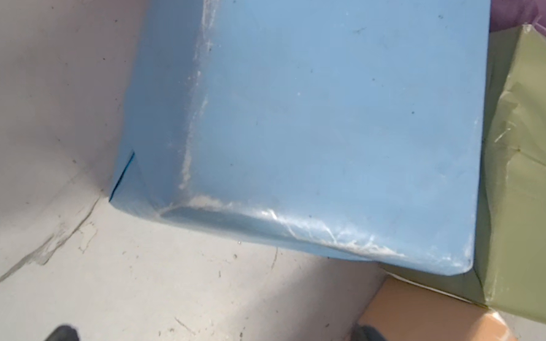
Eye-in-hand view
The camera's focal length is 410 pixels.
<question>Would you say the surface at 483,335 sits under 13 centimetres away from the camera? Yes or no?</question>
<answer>no</answer>
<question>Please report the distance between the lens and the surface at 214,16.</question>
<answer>That's 12.1 centimetres.</answer>
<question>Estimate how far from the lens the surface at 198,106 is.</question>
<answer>Roughly 12.0 centimetres from the viewpoint.</answer>
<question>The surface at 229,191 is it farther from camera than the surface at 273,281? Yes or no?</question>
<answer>no</answer>
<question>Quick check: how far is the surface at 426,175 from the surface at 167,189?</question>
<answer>I get 9.8 centimetres.</answer>
